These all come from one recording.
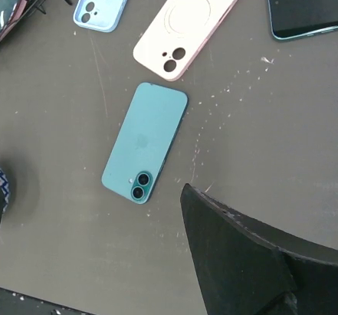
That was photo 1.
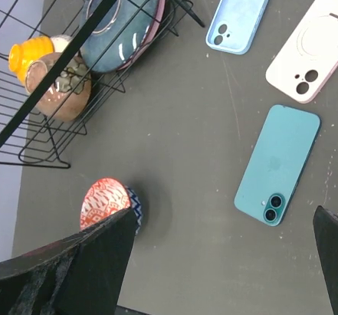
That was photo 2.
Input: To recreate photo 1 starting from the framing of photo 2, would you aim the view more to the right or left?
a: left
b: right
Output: b
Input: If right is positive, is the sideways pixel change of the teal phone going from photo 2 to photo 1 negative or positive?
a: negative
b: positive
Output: a
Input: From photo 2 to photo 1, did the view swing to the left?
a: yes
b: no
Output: b
